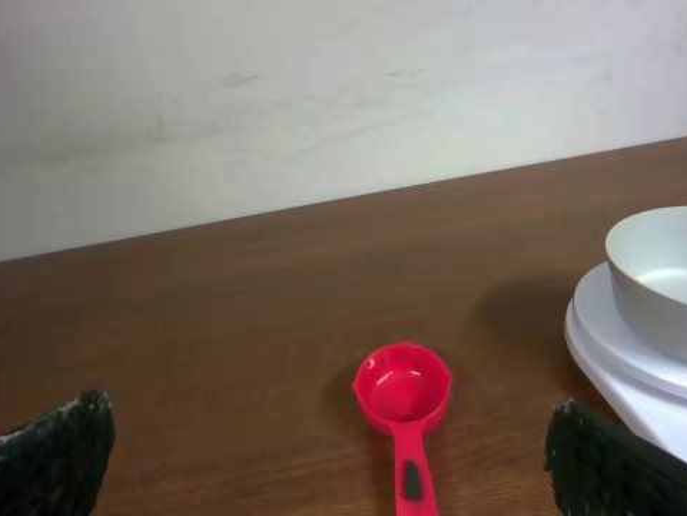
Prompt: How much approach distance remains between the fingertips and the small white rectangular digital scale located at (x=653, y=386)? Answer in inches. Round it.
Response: ~5 inches

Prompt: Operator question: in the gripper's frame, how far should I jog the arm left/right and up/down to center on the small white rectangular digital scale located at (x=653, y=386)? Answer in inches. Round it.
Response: 7 inches right and 4 inches down

